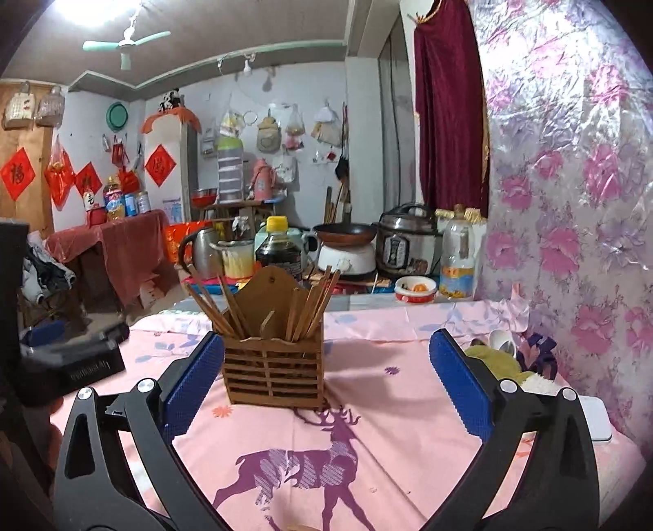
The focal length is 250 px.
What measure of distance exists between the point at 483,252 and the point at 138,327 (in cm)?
98.9

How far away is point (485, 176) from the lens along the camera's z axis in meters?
0.571

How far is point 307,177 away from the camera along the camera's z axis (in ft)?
7.749

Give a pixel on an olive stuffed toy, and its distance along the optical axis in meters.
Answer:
[495,361], 0.295 meters

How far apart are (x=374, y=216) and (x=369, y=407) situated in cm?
209.9

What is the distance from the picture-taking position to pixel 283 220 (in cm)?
38.3

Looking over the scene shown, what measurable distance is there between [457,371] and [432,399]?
0.297m

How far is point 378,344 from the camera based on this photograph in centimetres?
47.7

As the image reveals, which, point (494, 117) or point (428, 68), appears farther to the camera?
point (428, 68)

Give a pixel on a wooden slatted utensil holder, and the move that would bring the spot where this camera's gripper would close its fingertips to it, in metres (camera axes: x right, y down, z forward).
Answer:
(273, 369), offset (-0.071, 0.106, 0.174)

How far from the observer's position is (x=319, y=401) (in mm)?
310

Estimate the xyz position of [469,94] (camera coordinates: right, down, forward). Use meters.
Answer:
(0.413, -0.484, 0.522)

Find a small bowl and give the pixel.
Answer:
(416, 288)

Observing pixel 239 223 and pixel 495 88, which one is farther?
pixel 239 223

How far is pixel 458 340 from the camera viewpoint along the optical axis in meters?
0.459

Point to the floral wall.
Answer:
(571, 204)

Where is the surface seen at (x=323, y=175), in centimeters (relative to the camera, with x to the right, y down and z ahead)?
(-3.2, -83.8, 235.4)

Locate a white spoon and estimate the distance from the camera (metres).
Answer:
[502, 341], 0.397 metres

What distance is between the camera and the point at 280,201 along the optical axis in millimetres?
2188

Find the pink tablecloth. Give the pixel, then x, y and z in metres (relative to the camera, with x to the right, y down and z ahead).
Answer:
[367,440], at (0.049, 0.217, 0.245)

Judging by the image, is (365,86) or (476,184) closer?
(476,184)

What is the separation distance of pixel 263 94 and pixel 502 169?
8.002 ft

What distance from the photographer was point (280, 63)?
195.1cm
